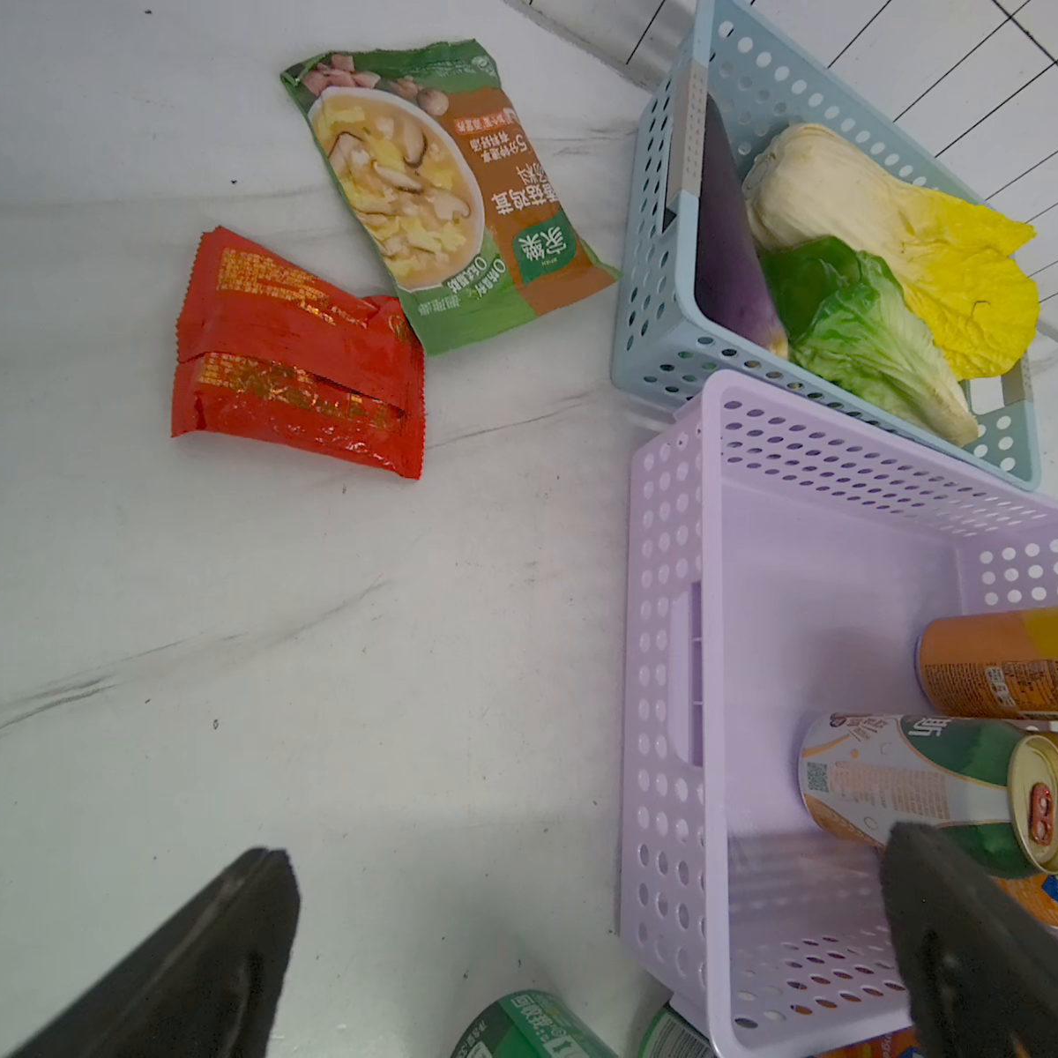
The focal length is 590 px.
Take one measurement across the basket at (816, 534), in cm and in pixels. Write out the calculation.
Physical span ≈ 27.1 cm
Opposite edges: (667, 984), (901, 437)
Span in the image = √((901 − 667)² + (984 − 437)²) = 595 px
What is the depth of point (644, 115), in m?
0.382
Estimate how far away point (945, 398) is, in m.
0.348
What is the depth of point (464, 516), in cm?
28.6
